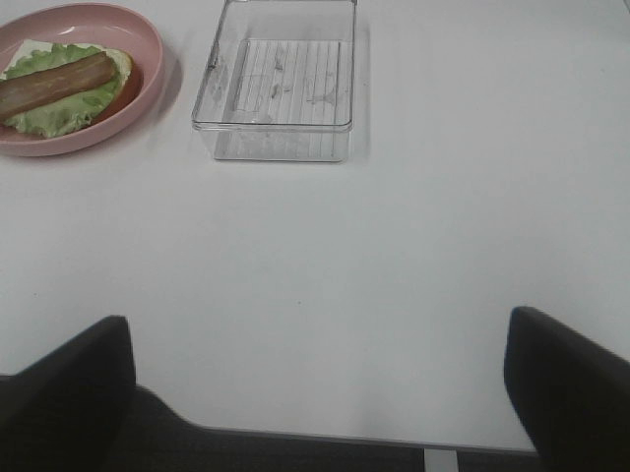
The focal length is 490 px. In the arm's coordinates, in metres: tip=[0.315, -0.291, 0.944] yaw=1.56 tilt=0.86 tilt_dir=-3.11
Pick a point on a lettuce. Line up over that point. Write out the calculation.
Lettuce: at (71, 113)
Where the gripper would land: (325, 429)
Offset right in the image ~ -0.222 m
Offset up in the image ~ 0.263 m
Image right, in the arm's axes = (cos(yaw), sin(yaw)) = (cos(1.56), sin(1.56)) = (0.011, 1.000)
Image up, in the arm's axes = (-sin(yaw), cos(yaw)) = (-1.000, 0.011)
Move = offset right * image right + offset up * image up = -0.222 * (0.011, 1.000) + 0.263 * (-1.000, 0.011) = (-0.265, -0.219) m
Goal = tip + move = (0.315, -0.291) + (-0.265, -0.219) = (0.050, -0.510) m
Length of the move = sqrt((-0.265)**2 + (-0.219)**2) = 0.344 m
Lined up already (within 0.02 m)? 0.344 >= 0.02, so no
